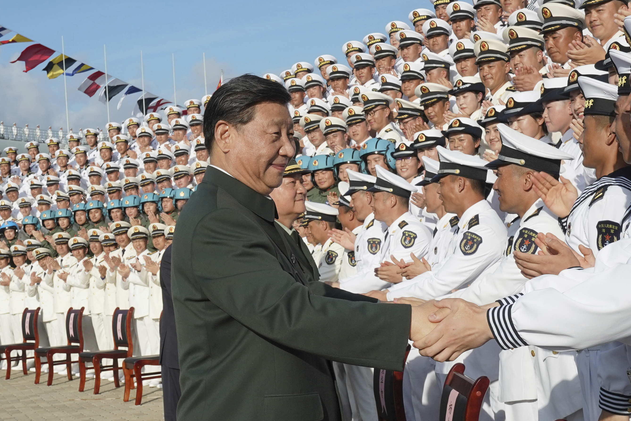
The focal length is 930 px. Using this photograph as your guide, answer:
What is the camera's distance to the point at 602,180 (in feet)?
13.3

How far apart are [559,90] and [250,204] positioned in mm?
3767

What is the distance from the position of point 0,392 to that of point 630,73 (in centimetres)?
1136

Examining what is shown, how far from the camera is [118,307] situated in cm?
1393

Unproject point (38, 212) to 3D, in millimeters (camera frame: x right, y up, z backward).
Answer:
(-5497, -32, -18133)

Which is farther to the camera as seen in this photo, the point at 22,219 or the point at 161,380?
the point at 22,219

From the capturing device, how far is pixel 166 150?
682 inches

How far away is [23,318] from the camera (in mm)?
13512

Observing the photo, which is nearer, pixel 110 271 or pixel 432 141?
pixel 432 141

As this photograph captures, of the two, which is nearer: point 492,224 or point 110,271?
point 492,224

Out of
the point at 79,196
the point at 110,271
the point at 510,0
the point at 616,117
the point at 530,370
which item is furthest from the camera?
the point at 79,196

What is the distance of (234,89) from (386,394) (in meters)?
2.73

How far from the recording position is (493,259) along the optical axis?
5.23 metres

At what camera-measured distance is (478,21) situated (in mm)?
10777

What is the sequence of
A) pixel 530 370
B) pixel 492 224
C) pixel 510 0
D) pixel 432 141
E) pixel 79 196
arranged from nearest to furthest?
pixel 530 370 → pixel 492 224 → pixel 432 141 → pixel 510 0 → pixel 79 196

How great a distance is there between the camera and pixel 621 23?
21.5ft

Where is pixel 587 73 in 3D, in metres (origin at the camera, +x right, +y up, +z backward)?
(1.39, 0.70, -4.80)

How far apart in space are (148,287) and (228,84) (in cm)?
1117

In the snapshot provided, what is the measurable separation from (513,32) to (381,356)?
5899 mm

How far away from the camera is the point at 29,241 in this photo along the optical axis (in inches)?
659

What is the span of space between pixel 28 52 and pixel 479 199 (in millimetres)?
17087

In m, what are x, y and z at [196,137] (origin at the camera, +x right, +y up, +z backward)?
(-2.27, 1.39, -17.49)

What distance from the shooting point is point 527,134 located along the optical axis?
587cm
